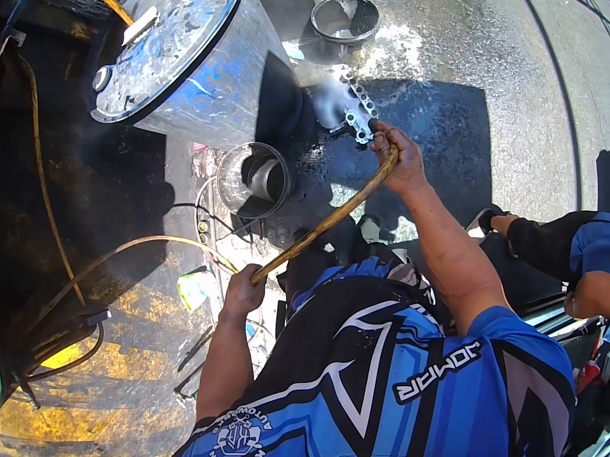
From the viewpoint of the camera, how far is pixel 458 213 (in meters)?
1.222

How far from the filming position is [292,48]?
1.232 meters

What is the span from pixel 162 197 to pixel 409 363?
129.6 cm

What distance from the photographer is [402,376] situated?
185mm

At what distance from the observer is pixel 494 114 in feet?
3.492

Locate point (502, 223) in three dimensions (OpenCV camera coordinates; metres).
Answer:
(0.859, -0.026, 0.876)

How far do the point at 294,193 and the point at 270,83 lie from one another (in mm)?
680

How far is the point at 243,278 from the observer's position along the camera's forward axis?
0.518 metres

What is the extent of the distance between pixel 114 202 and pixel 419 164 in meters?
1.099

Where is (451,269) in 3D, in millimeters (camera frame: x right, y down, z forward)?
(223, 63, 345)

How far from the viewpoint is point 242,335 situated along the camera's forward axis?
47.0cm

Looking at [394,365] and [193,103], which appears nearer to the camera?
[394,365]

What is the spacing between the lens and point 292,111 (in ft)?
4.112

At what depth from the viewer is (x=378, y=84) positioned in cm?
118.9

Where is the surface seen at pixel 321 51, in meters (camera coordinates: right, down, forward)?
(0.073, -0.955, 1.143)

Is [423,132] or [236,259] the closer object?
[423,132]

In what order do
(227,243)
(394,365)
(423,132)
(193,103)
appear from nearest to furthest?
(394,365), (193,103), (423,132), (227,243)

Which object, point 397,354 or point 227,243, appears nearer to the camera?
point 397,354

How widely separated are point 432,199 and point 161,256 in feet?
3.972

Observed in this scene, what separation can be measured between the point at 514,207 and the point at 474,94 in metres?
0.699

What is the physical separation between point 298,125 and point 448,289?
1186 millimetres

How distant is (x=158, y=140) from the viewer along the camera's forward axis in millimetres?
1093

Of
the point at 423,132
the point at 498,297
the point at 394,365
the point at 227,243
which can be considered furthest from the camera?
the point at 227,243
